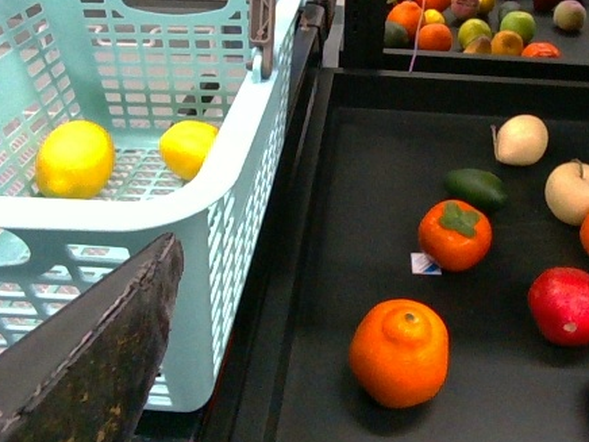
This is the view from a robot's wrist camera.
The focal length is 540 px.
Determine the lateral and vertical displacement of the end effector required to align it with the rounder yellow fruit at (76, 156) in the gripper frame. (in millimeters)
244 mm left; 173 mm down

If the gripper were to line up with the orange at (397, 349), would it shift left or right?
right

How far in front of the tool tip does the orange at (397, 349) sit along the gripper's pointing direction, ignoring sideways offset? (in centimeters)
23 cm

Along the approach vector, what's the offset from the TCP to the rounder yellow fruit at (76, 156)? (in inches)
13 in

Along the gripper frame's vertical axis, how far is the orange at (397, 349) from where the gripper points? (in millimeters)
310 mm down

